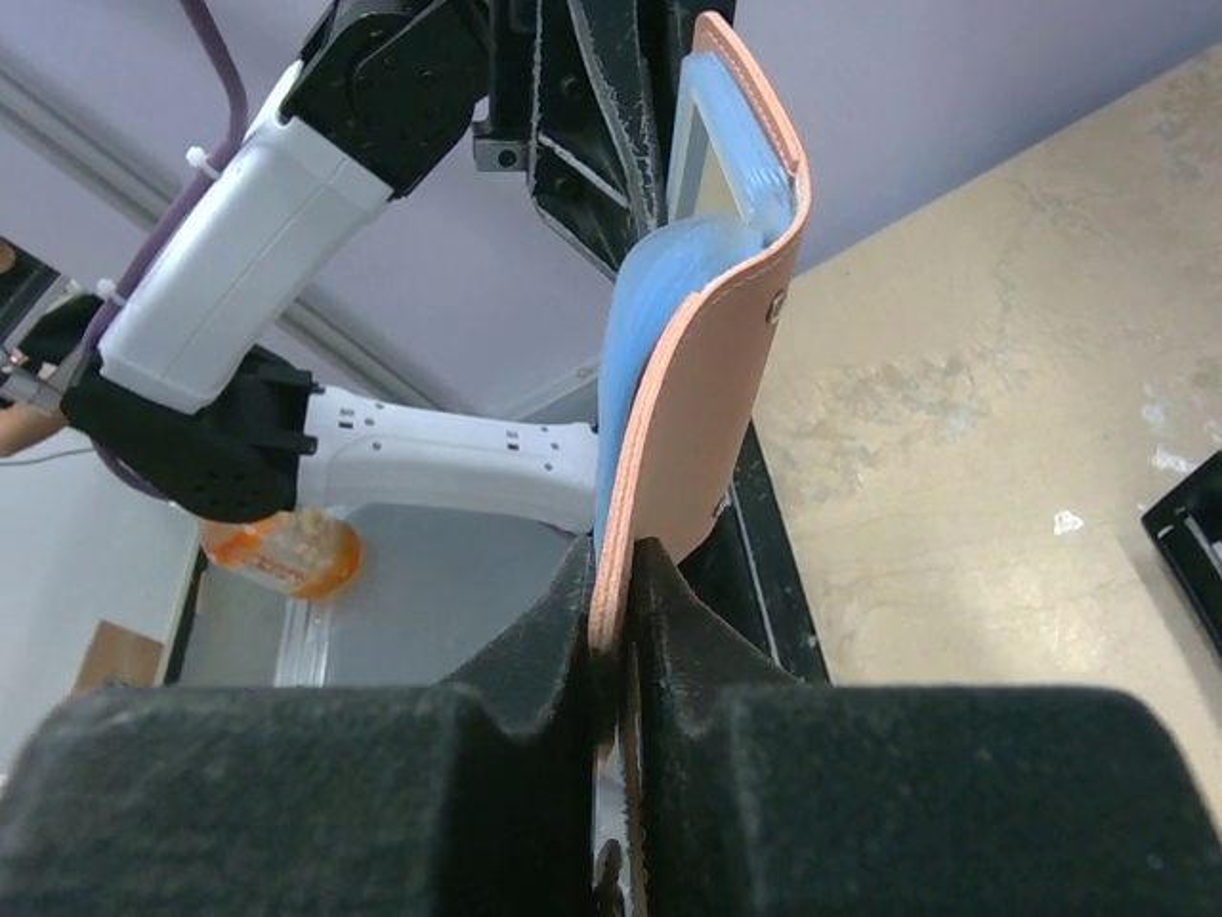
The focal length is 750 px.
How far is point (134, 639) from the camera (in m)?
2.510
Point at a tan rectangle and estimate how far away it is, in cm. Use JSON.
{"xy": [121, 658], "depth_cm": 244.2}
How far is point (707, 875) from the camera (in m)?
0.038
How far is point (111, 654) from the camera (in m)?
2.417
